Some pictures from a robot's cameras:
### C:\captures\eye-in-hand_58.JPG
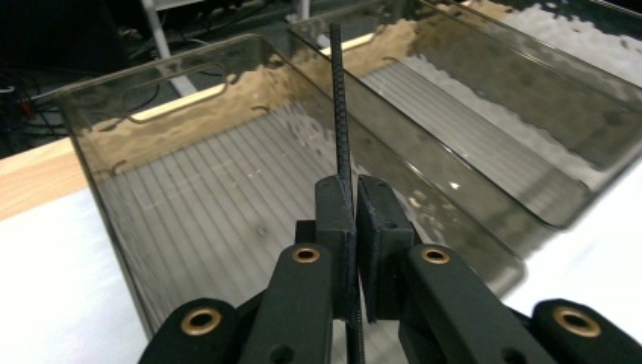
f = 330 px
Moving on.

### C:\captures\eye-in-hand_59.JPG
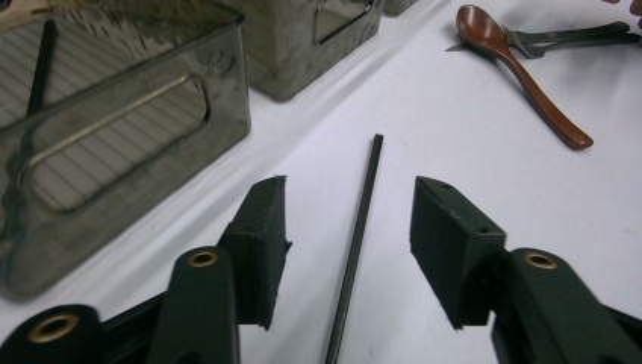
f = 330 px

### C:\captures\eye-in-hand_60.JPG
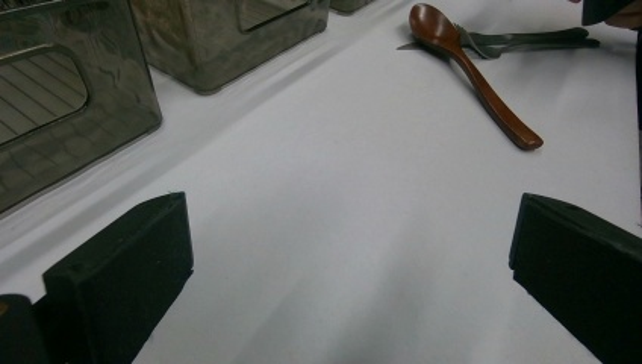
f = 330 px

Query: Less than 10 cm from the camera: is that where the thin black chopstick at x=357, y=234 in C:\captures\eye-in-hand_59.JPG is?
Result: nope
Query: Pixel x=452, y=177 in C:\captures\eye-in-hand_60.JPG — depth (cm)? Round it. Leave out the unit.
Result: 20
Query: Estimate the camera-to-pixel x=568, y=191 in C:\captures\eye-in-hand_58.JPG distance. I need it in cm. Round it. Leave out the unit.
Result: 28
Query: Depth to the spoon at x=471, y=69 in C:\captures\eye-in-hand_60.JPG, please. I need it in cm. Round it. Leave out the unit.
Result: 26
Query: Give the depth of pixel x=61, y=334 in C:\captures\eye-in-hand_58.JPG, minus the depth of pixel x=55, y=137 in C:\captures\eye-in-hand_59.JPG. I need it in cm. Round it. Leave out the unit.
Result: 8
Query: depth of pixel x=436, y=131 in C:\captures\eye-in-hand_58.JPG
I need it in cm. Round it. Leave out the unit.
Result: 32
